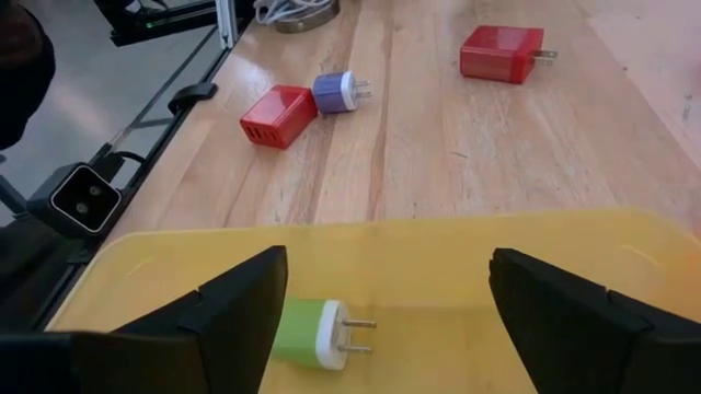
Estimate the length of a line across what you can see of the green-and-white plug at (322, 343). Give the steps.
Real span ≈ 3.1 cm
Edge pixels: (316, 367), (333, 300)
Span in the image = √((333 - 316)² + (367 - 300)²) = 69 px
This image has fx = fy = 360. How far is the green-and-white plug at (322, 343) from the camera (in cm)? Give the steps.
Depth = focal length × real span / span in the image = 360 × 3.1 / 69 = 16.2 cm
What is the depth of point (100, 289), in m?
0.18
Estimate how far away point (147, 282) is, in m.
0.19
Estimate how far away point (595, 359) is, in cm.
6.5
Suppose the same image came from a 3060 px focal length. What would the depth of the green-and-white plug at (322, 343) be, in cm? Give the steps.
Depth = focal length × real span / span in the image = 3060 × 3.1 / 69 = 137.5 cm
